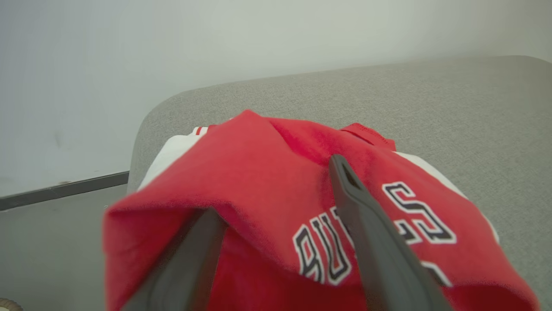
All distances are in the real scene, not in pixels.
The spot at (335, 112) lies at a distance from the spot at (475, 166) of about 0.160 meters.
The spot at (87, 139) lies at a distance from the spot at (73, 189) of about 0.147 meters.
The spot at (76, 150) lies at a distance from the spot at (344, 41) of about 0.662 meters.
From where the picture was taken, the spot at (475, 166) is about 0.223 meters away.
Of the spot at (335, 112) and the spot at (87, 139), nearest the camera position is the spot at (335, 112).
